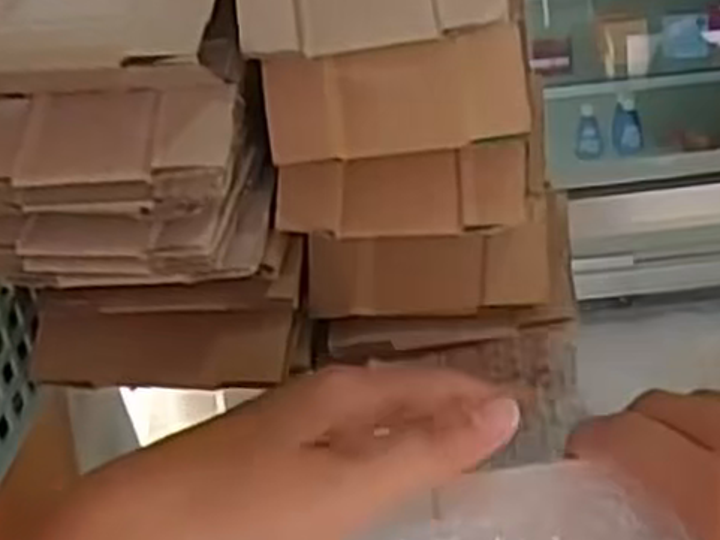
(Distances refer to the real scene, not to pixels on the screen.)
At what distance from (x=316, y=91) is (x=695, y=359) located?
5.881ft

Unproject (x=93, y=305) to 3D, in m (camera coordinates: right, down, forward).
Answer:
(-0.102, 0.014, 0.440)

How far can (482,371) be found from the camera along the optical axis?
17.33 inches

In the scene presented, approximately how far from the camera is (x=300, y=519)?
31.1cm

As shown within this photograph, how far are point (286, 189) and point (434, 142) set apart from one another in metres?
0.07

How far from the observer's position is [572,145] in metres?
1.99

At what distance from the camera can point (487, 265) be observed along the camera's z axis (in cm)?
45.2

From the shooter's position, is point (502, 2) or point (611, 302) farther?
point (611, 302)

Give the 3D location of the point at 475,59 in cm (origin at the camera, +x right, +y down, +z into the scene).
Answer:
(4.4, -8.0, 42.1)

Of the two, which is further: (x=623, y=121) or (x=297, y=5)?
(x=623, y=121)

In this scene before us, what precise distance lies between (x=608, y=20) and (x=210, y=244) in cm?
164.3

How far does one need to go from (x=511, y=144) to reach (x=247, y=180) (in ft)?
0.35

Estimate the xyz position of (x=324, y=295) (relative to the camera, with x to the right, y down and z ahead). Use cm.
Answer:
(-1.5, 1.0, 46.7)

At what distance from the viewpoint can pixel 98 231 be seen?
1.399ft

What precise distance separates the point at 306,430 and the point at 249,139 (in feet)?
0.54

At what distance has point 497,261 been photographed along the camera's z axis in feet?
1.48

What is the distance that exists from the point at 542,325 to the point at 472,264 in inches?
1.48

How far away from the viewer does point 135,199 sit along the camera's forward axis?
1.373 feet

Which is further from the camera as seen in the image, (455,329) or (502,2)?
(455,329)

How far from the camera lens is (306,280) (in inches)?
18.50

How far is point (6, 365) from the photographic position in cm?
46.7

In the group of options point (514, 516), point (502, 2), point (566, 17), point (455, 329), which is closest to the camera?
point (514, 516)

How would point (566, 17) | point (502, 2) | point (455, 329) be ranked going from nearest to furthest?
point (502, 2)
point (455, 329)
point (566, 17)
